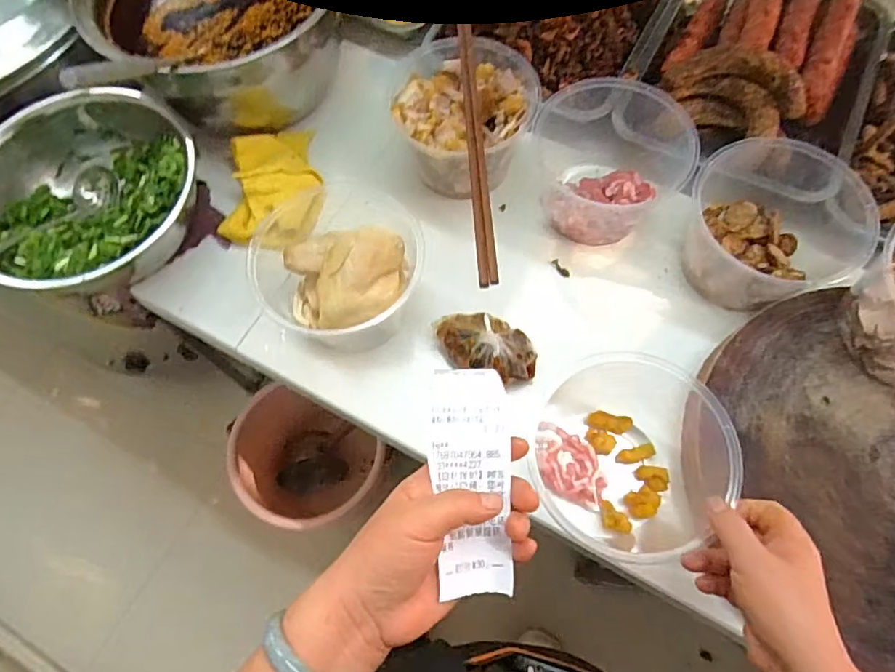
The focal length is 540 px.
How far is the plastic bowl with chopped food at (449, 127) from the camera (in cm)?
63.8
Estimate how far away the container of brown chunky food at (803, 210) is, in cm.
58.0
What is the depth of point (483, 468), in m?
0.338
